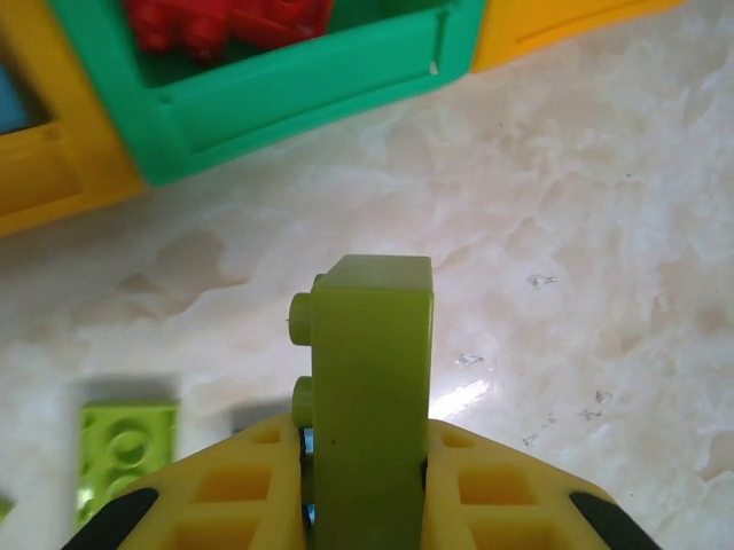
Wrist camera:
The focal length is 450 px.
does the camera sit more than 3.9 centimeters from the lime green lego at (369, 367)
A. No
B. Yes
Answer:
B
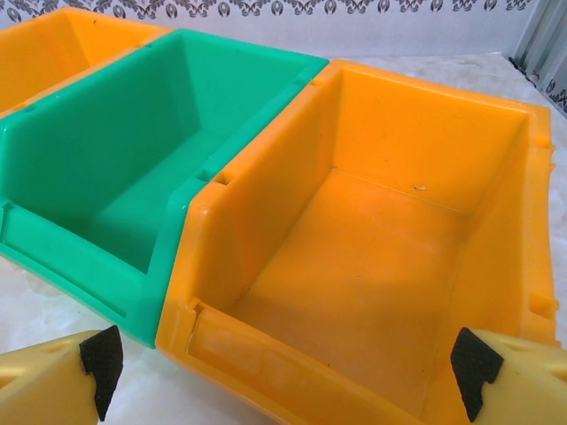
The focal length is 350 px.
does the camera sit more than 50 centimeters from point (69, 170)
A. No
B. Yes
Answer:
A
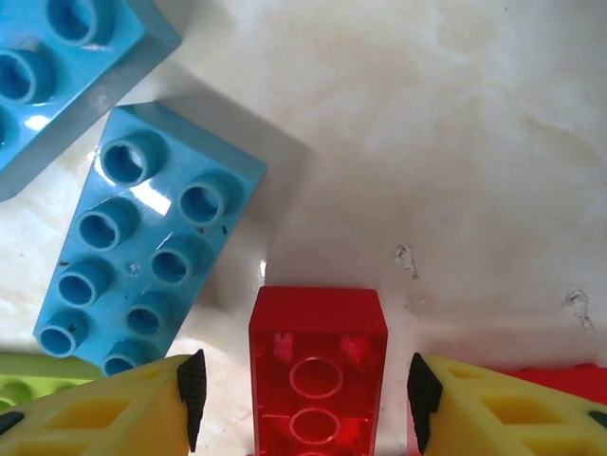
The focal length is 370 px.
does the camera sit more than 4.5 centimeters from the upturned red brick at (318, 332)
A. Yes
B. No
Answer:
A
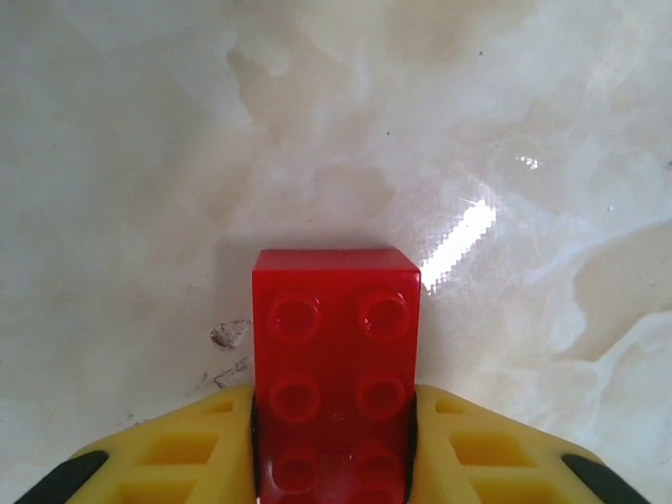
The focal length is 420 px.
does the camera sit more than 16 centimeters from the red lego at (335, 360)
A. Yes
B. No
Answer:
B
